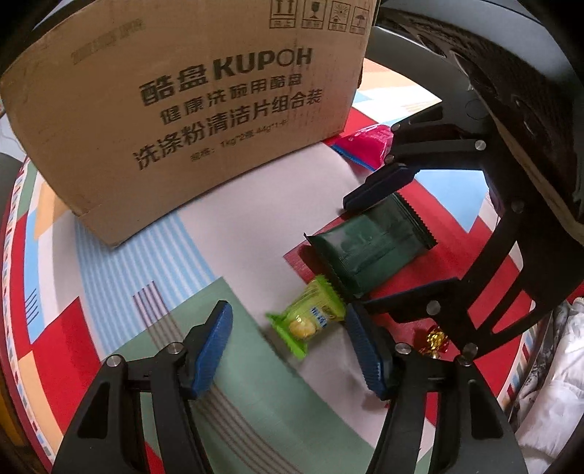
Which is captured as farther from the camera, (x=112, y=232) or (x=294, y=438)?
(x=112, y=232)

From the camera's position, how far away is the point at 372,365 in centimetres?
7.3

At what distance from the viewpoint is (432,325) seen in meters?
0.12

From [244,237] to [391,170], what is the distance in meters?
0.10

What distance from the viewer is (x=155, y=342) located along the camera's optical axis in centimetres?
10.9

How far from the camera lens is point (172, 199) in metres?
0.14

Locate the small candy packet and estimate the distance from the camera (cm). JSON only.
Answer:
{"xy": [310, 321], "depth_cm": 11.4}

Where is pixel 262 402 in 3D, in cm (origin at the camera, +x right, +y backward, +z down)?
(-1.4, -10.0, 8.3)

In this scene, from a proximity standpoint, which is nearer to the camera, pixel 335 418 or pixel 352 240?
pixel 335 418

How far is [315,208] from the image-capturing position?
0.16 metres

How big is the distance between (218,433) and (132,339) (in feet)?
0.25

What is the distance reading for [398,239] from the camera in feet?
0.46

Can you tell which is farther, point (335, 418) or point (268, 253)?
point (268, 253)

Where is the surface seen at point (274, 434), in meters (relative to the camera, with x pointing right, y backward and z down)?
(-0.008, -0.091, 0.102)

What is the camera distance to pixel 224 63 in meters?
0.08

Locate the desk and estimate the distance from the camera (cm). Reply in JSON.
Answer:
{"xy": [255, 411], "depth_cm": 9.7}

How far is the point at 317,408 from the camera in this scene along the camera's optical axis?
3.94 inches

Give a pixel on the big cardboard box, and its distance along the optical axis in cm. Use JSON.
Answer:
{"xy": [175, 120], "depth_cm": 9.2}

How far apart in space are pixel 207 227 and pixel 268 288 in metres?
0.06

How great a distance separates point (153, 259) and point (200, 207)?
5.0 cm
